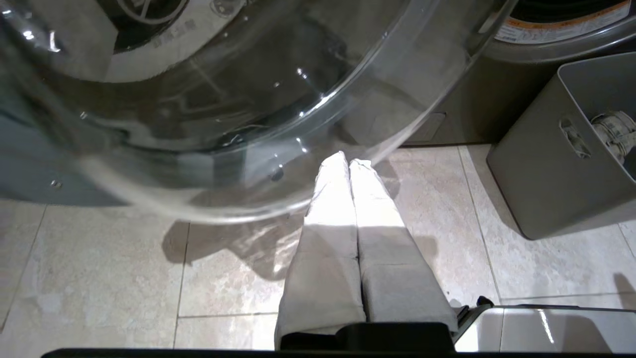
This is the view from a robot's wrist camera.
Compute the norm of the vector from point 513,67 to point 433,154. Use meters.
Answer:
Somewhere around 0.277 m.
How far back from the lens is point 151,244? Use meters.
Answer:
Estimated at 0.708 m.
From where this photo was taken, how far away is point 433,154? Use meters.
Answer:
Approximately 0.819 m.
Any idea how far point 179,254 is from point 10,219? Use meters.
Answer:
They're about 0.409 m apart.
